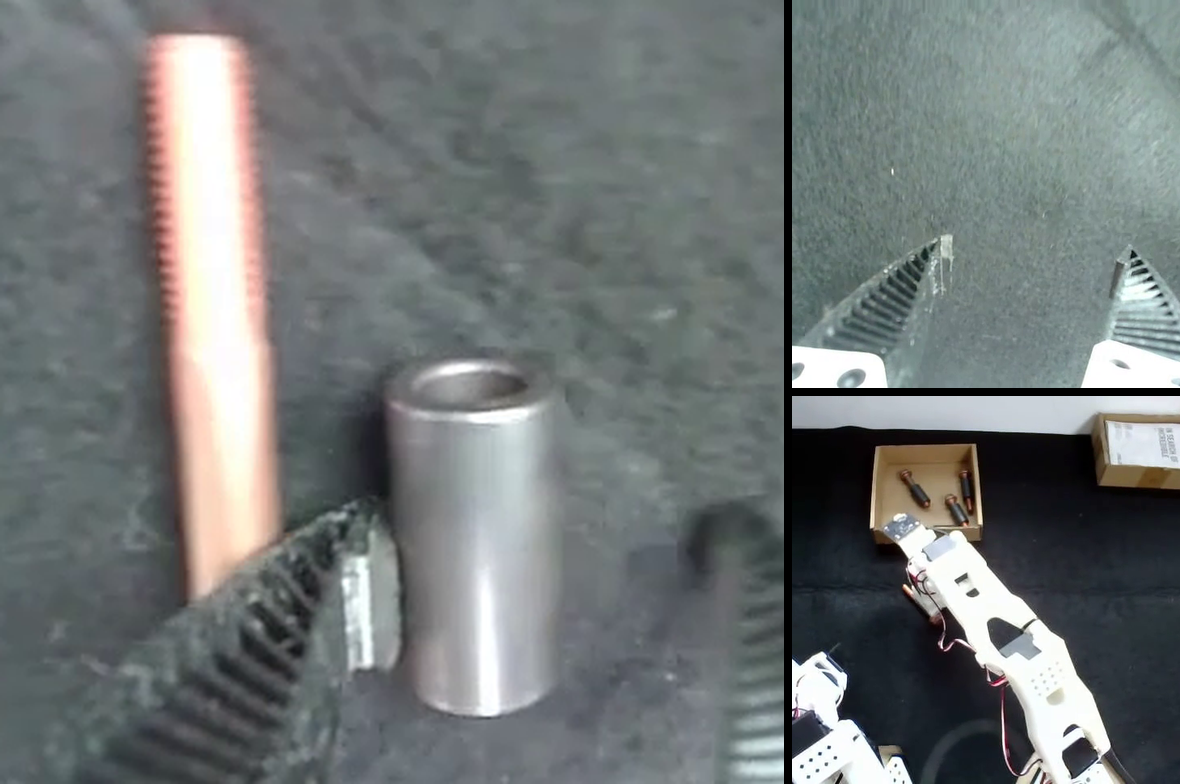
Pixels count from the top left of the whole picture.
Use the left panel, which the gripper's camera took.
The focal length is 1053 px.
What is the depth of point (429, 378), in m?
0.121
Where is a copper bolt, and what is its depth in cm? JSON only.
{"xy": [215, 427], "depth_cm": 12.1}
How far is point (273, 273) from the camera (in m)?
0.121
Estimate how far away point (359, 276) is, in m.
0.120
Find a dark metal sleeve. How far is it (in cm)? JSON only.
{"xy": [476, 531], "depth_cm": 11.3}
